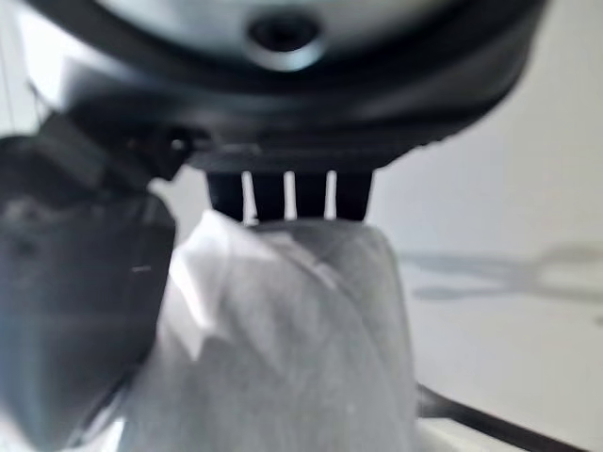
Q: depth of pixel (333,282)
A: 9.3 centimeters
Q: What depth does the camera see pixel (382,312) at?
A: 9.7 centimeters
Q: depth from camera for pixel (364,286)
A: 9.7 centimeters
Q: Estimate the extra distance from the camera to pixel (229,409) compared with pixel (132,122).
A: 2.1 centimeters
